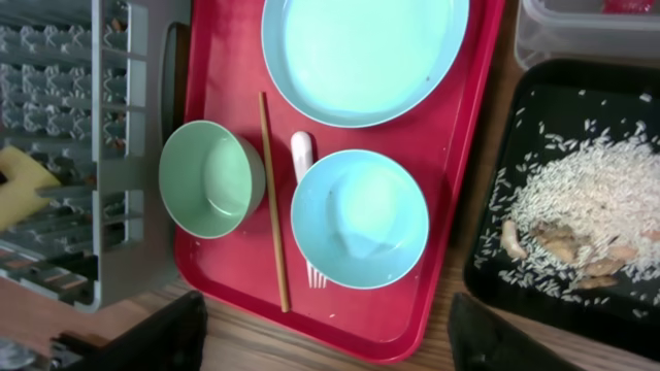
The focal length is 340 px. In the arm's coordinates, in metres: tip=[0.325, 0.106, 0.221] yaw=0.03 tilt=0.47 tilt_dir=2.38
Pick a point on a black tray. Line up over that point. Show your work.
Black tray: at (571, 92)
Where the gripper would land: (409, 202)
Error right in the picture ≈ 0.118 m
Error up in the picture ≈ 0.092 m
Picture right, in the arm's axes = (cos(yaw), sin(yaw)) = (cos(0.03), sin(0.03)) = (1.000, 0.030)
Picture up, in the arm's axes = (-sin(yaw), cos(yaw)) = (-0.030, 1.000)
Move = error right × picture right + error up × picture up = 0.118 × (1.000, 0.030) + 0.092 × (-0.030, 1.000) = (0.115, 0.096) m
Goal = tip + move = (0.325, 0.106) + (0.115, 0.096) = (0.440, 0.202) m
Length of the move = √(0.115² + 0.096²) = 0.150 m
Already lined up (within 0.02 m)? 0.150 ≥ 0.02, so no
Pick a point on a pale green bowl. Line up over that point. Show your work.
Pale green bowl: at (211, 176)
Where the gripper would land: (409, 202)
Error right in the picture ≈ -0.227 m
Error up in the picture ≈ 0.014 m
Picture right, in the arm's axes = (cos(yaw), sin(yaw)) = (cos(0.03), sin(0.03)) = (1.000, 0.030)
Picture up, in the arm's axes = (-sin(yaw), cos(yaw)) = (-0.030, 1.000)
Move = error right × picture right + error up × picture up = -0.227 × (1.000, 0.030) + 0.014 × (-0.030, 1.000) = (-0.227, 0.007) m
Goal = tip + move = (0.325, 0.106) + (-0.227, 0.007) = (0.098, 0.113) m
Length of the move = √((-0.227)² + 0.007²) = 0.227 m
Already lined up (within 0.02 m)? 0.227 ≥ 0.02, so no
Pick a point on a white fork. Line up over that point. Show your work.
White fork: at (301, 140)
Where the gripper would land: (409, 202)
Error right in the picture ≈ -0.106 m
Error up in the picture ≈ 0.054 m
Picture right, in the arm's axes = (cos(yaw), sin(yaw)) = (cos(0.03), sin(0.03)) = (1.000, 0.030)
Picture up, in the arm's axes = (-sin(yaw), cos(yaw)) = (-0.030, 1.000)
Move = error right × picture right + error up × picture up = -0.106 × (1.000, 0.030) + 0.054 × (-0.030, 1.000) = (-0.108, 0.051) m
Goal = tip + move = (0.325, 0.106) + (-0.108, 0.051) = (0.217, 0.157) m
Length of the move = √((-0.108)² + 0.051²) = 0.119 m
Already lined up (within 0.02 m)? 0.119 ≥ 0.02, so no
